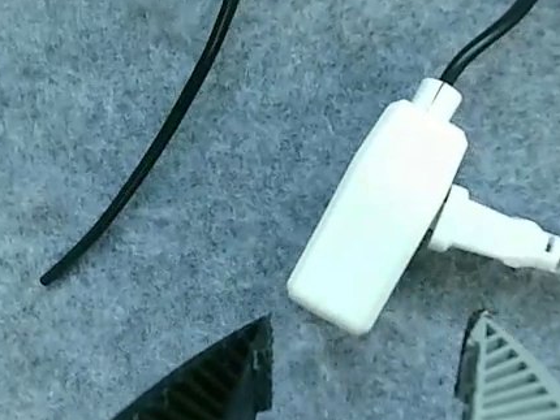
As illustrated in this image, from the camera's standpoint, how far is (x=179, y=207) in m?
0.191

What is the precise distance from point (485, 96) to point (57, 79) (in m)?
0.142

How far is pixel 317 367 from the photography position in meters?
0.170

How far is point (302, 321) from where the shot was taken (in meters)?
0.173

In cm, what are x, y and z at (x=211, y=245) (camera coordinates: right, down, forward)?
(-2.2, 1.1, 18.6)

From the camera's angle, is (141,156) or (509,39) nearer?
(509,39)

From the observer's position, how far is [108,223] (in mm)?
198

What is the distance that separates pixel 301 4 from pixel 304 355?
10.5 centimetres

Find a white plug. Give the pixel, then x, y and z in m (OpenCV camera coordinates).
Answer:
(515, 245), at (0.057, 0.009, 0.142)

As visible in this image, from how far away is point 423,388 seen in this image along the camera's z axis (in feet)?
0.521

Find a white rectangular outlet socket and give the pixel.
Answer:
(377,230)

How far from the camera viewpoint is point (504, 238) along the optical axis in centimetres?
14.2

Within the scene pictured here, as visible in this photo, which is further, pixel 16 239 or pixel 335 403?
pixel 16 239

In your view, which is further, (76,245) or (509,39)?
(76,245)

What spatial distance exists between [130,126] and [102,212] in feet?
0.099

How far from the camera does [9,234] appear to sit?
0.706ft

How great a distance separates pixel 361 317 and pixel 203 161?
0.076 m

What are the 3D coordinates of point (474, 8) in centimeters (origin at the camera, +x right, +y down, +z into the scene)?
(5.3, -5.5, 16.4)

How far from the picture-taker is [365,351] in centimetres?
16.6
